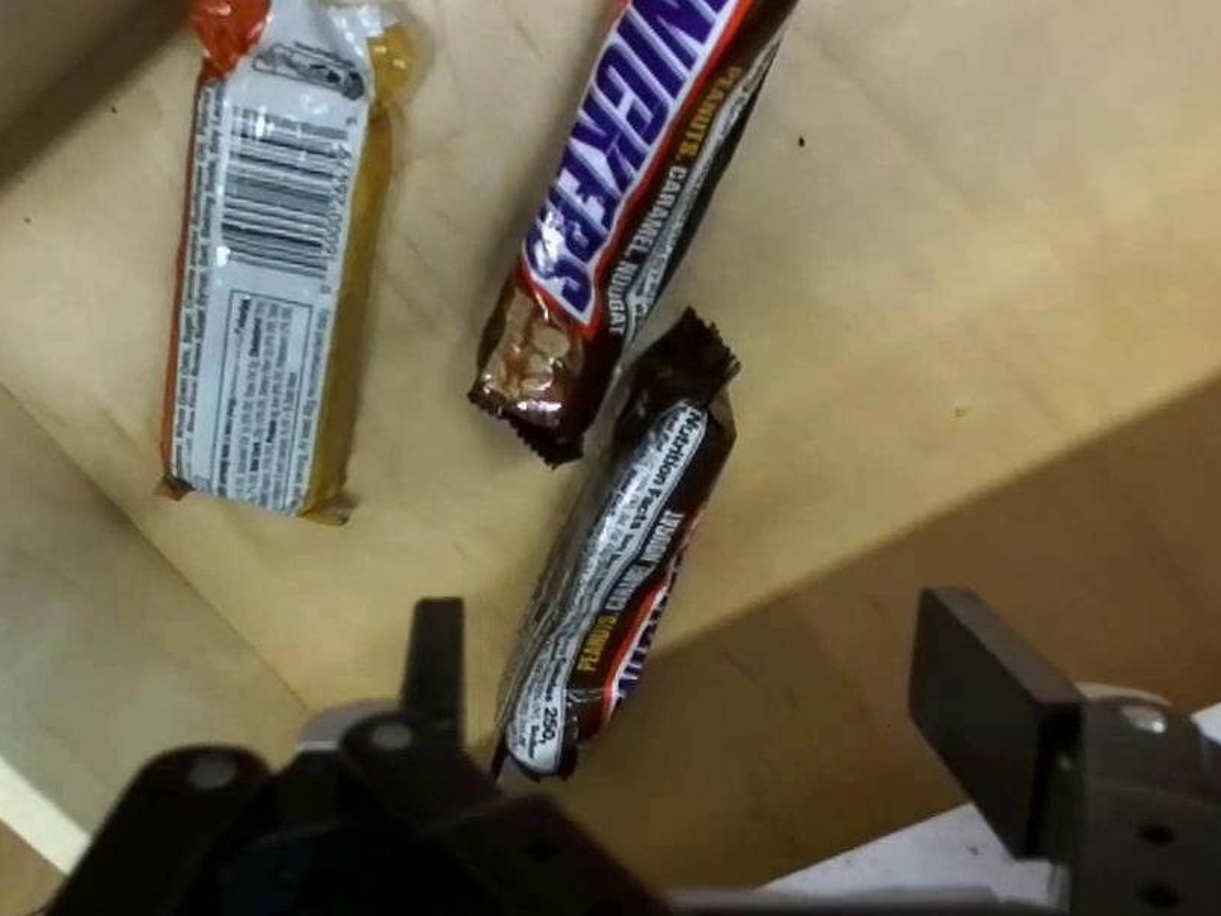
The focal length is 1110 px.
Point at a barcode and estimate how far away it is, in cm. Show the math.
Position in the image: (289, 175)
Edge pixels: (271, 268), (298, 122)
Apparent size = sqrt((298 - 271)^2 + (268 - 122)^2) = 148 px
Real size: about 3.1 cm
Distance from the camera = focal length * real size / apparent size = 1110 * 3.1 / 148 = 23.2 cm
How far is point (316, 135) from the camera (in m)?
0.227
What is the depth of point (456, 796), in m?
0.108
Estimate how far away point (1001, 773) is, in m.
0.139
